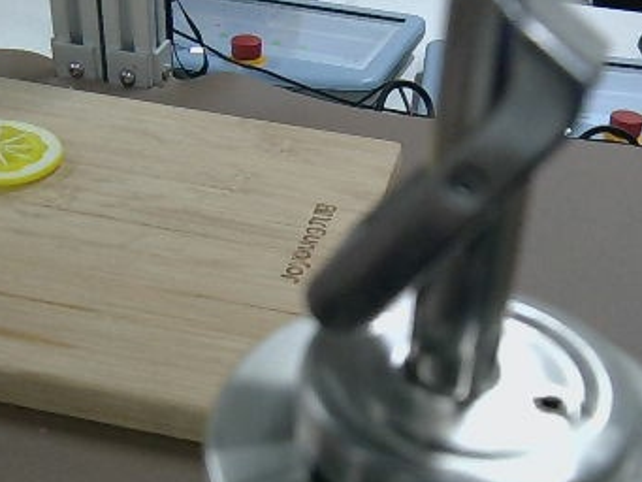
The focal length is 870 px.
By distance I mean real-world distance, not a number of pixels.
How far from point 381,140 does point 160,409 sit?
0.27 metres

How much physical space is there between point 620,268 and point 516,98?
0.38 meters

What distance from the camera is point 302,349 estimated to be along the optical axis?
9.1cm

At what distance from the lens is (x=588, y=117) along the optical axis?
77.5cm

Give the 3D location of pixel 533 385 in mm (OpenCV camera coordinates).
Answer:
(20, 14, 81)

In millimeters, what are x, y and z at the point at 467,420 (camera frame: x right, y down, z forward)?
(13, 16, 77)

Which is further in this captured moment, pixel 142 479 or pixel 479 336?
pixel 142 479

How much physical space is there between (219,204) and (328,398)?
34.7cm

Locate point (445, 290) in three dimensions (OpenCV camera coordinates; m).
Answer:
(0.011, 0.004, 0.076)

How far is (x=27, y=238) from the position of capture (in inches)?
15.27

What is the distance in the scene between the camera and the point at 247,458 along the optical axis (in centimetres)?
8.3

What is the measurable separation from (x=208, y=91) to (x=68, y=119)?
0.328 ft

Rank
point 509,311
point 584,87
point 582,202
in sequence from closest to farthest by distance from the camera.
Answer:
point 584,87 < point 509,311 < point 582,202

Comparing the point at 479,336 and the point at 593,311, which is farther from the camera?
the point at 593,311

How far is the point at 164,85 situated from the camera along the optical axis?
56.8 cm

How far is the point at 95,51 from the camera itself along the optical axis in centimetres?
55.9

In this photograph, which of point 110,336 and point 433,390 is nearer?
point 433,390

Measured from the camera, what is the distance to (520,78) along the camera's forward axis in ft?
0.21

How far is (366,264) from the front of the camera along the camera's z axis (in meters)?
0.07

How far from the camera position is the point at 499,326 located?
7.9cm

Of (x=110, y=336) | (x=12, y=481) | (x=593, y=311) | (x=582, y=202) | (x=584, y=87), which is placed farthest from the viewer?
(x=582, y=202)

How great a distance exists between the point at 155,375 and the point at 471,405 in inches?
9.86

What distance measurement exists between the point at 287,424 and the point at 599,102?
0.78 metres
